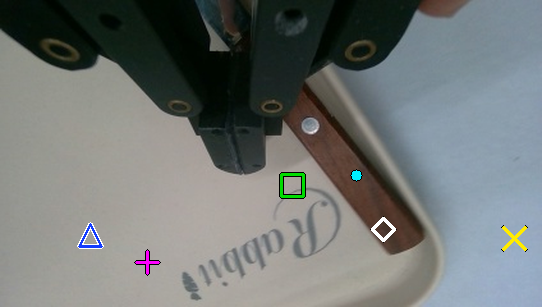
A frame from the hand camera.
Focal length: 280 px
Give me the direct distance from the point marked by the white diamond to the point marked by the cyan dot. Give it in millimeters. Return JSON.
{"estimate_mm": 24}
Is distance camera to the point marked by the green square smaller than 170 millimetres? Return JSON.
{"estimate": true}
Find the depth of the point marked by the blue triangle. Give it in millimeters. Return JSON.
{"estimate_mm": 156}
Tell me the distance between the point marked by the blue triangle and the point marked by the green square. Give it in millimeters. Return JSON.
{"estimate_mm": 122}
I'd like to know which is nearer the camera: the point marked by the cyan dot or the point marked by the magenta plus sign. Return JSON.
{"estimate": "point marked by the cyan dot"}
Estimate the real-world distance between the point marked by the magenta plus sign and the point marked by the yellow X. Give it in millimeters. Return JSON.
{"estimate_mm": 174}
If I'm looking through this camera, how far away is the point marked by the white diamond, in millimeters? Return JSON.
{"estimate_mm": 105}
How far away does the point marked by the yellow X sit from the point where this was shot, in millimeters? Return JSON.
{"estimate_mm": 110}
